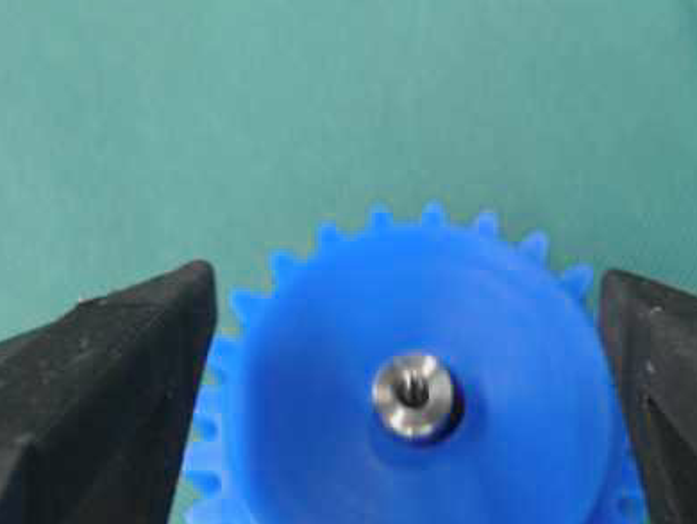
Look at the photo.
- Can you tell how far the blue gear at <417, 440> is from the camera?
- About 0.170 metres.
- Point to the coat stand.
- No coat stand in view.
- For the log: distance between the surface at <79, 124> and the surface at <356, 324>?
- About 0.098 metres.
- Find the shaft. Give the pixel, then the depth in m.
- <417, 399>, 0.171 metres
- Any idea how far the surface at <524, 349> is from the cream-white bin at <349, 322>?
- No cream-white bin in view.
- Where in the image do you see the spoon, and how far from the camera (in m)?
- Not found.
